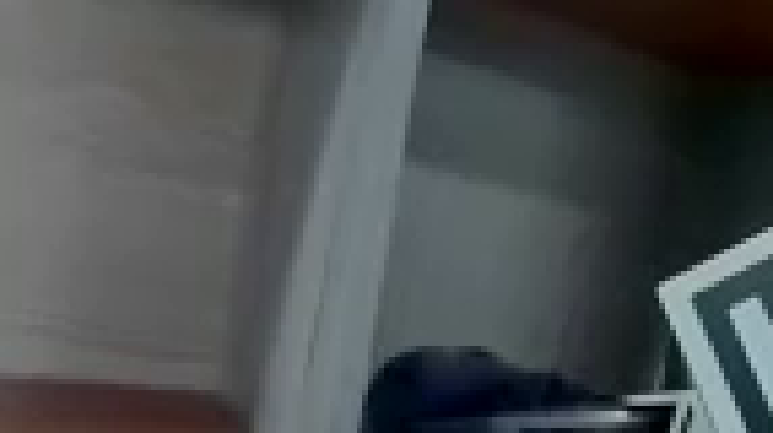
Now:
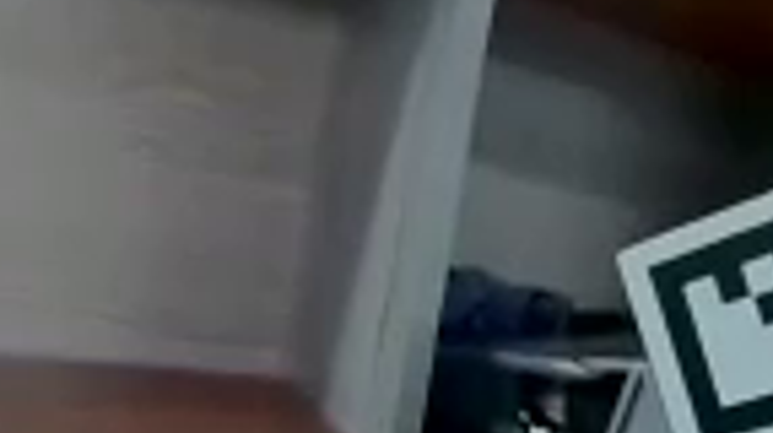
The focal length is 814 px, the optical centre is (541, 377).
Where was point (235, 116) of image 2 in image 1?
[167, 116]
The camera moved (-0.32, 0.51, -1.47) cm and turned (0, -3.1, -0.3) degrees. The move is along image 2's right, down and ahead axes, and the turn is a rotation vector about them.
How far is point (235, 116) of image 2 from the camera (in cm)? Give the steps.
Same point in image 1: (167, 116)
Lens distortion: too large to triangulate
Depth by eye ≈ 32.5 cm
